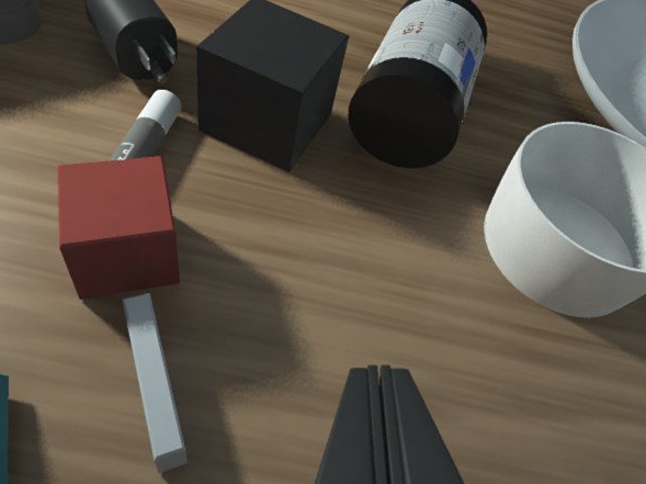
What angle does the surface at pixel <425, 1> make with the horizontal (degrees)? 30
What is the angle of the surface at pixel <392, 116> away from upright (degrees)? 0
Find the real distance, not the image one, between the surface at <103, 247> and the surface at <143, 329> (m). 0.031
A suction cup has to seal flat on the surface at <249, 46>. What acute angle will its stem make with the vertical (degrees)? 0
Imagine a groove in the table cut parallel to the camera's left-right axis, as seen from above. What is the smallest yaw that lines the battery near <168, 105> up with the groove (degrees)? 78
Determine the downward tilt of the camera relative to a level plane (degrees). 54
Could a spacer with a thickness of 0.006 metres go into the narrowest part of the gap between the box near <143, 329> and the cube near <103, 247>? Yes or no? yes
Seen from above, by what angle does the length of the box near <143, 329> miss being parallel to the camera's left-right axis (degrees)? 69
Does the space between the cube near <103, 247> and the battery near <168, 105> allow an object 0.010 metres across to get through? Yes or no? yes
